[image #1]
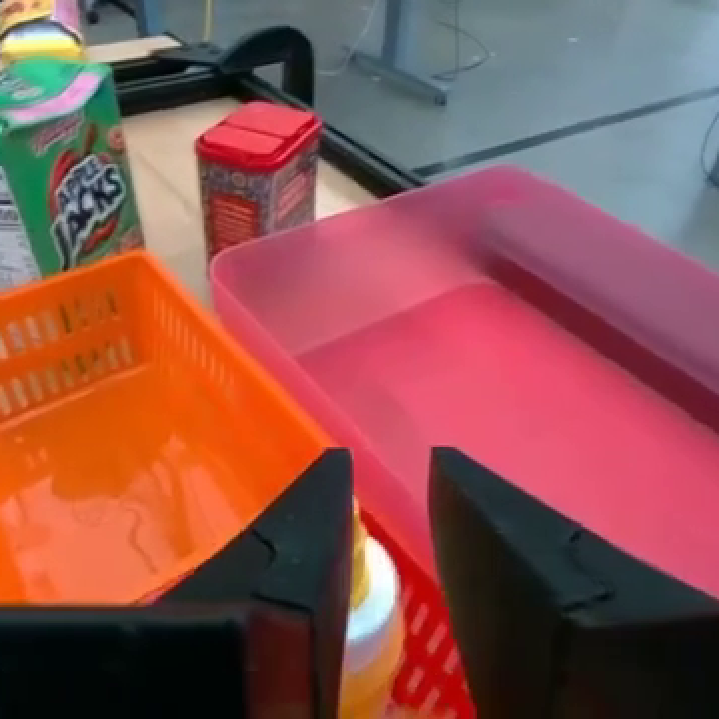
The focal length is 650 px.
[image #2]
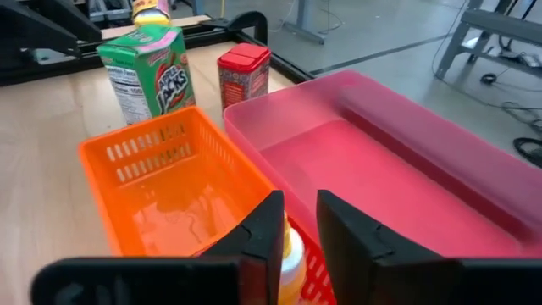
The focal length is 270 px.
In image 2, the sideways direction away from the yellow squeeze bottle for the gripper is right.
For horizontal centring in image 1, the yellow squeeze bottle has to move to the right.
